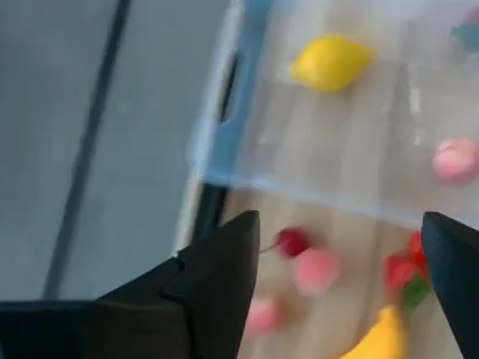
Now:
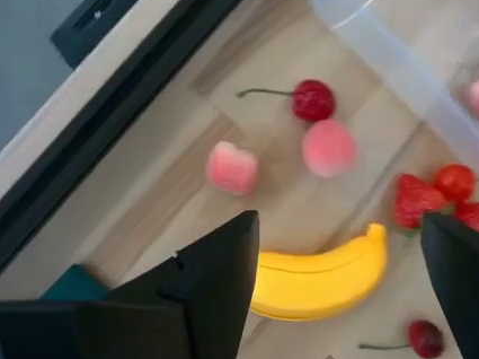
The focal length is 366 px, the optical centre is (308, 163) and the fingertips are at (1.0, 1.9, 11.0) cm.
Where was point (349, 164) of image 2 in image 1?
[338, 273]
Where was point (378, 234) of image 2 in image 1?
[388, 315]
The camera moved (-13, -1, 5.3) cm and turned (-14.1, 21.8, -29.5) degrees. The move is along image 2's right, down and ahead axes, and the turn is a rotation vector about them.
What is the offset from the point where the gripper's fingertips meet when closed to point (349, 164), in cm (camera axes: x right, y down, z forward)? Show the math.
Match in image 1: (338, 273)
Lens distortion: small
Corrected for the turn = (338, 273) rotated by (14.1, -21.8, 29.5) degrees = (165, 151)
Shift in x = 165 - 349 = -184 px
Pixels from centre = 165 - 308 = -143 px
Depth = (focal length * move right - pixels from centre * move ahead) / shift = (366 * (-13) - (-143) * 5.3) / (-184) = (-4758 - (-757.9)) / (-184) = -4000.1 / (-184) = 21.7 cm
Right of the camera = (x - centre x) * depth / focal length = (349 - 308) * 21.7 / 366 = 2.4 cm
Down from the camera = (y - centre y) * depth / focal length = (164 - 163) * 21.7 / 366 = 0.1 cm
From the fingertips = (right, down, depth) - fingertips = (2.4, 0.1, 21.7) - (1.0, 1.9, 11.0) = (1.4, -1.8, 10.7) cm
Between the fingers? no
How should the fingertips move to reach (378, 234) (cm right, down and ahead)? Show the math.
Match in image 1: (388, 315)
Lens distortion: small
Corrected for the turn = (388, 315) rotated by (14.1, -21.8, 29.5) degrees = (192, 206)
Shift in x = 192 - 378 = -186 px
Pixels from centre = 192 - 308 = -116 px
Depth = (focal length * move right - pixels from centre * move ahead) / shift = (366 * (-13) - (-116) * 5.3) / (-186) = (-4758 - (-614.8)) / (-186) = -4143.2 / (-186) = 22.3 cm
Right of the camera = (x - centre x) * depth / focal length = (378 - 308) * 22.3 / 366 = 4.3 cm
Down from the camera = (y - centre y) * depth / focal length = (234 - 163) * 22.3 / 366 = 4.3 cm
From the fingertips = (right, down, depth) - fingertips = (4.3, 4.3, 22.3) - (1.0, 1.9, 11.0) = (3.3, 2.4, 11.3) cm
Between the fingers? no
